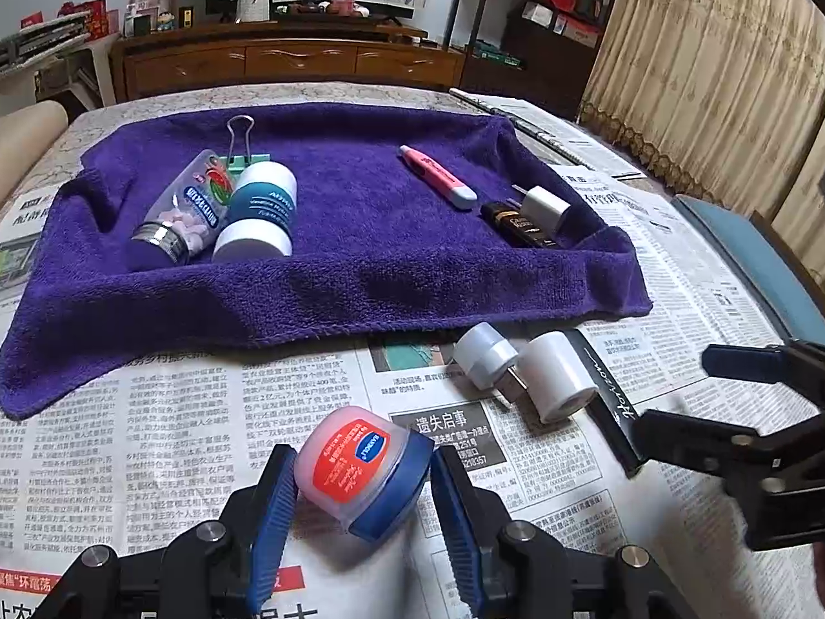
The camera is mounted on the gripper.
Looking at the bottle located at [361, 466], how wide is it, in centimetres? 3.4 cm
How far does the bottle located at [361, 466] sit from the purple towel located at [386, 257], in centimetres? 8.9 cm
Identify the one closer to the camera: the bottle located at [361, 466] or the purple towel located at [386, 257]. The bottle
